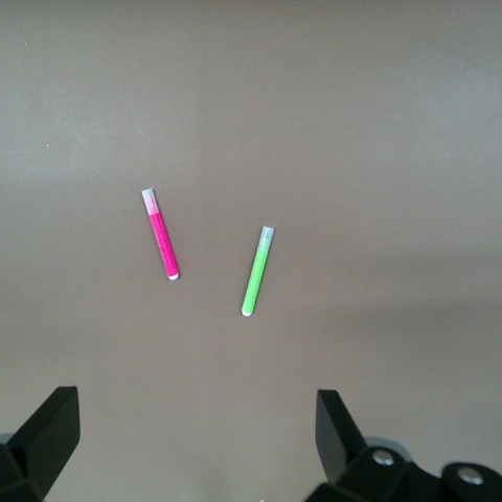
Using only one horizontal arrow key, which one, left or right, walks a crosshair from the pink pen at [147, 194] onto the green pen at [266, 234]?
a. left
b. right
b.
Suppose the left side of the image were blacked out. Would the pink pen at [147, 194] be hidden?
a. yes
b. no
a.
